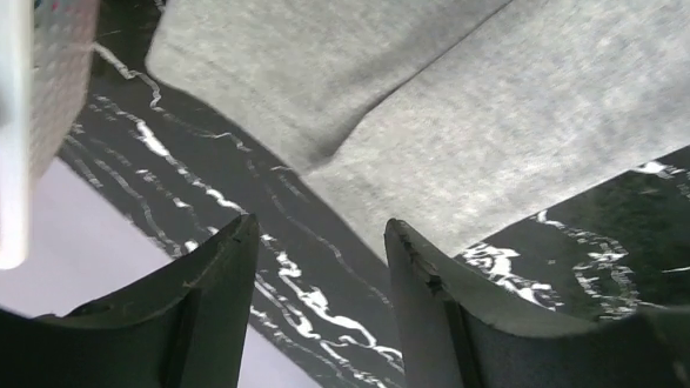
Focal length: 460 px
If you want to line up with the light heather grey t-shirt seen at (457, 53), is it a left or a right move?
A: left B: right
B

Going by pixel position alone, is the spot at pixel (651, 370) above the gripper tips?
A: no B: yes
A

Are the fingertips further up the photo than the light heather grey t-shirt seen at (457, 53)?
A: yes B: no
B

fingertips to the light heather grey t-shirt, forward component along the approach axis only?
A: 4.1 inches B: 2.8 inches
B

